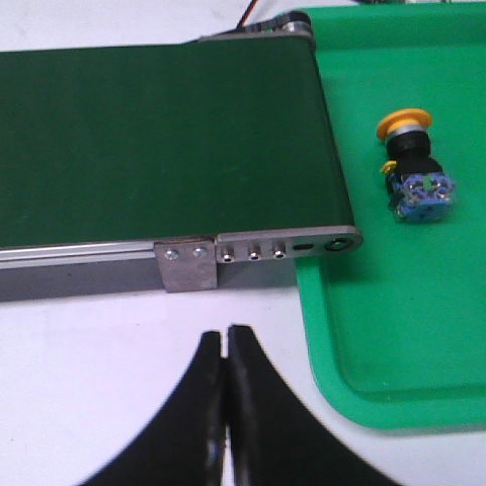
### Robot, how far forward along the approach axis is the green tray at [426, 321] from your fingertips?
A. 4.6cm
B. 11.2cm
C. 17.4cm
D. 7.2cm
C.

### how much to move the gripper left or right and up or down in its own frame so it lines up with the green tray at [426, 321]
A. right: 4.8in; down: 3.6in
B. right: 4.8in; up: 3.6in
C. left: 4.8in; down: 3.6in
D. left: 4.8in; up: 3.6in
A.

